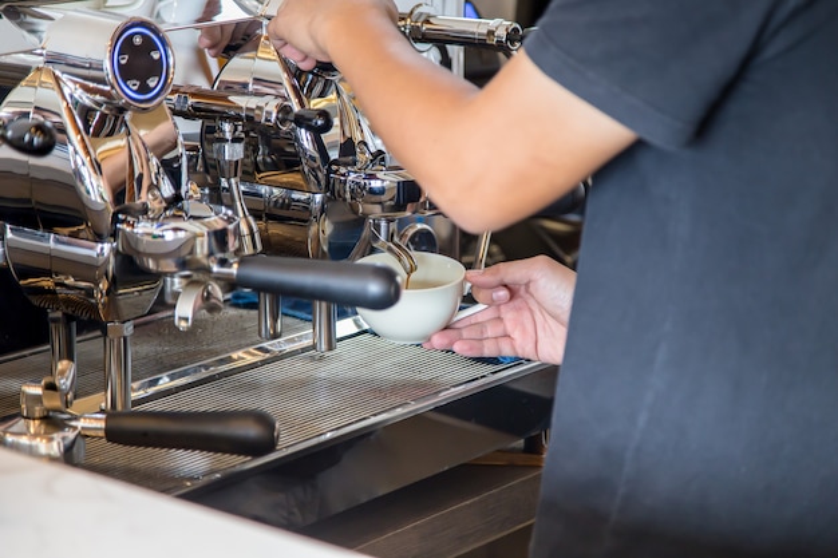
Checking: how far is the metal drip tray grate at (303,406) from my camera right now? ~1539 mm
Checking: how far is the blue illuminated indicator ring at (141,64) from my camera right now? ~1380 mm
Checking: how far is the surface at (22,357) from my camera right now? ~1611 mm
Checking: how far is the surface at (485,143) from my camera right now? ~1219 mm
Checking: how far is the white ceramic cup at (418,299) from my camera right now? ~1598 mm
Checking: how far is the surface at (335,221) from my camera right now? ~1620 mm
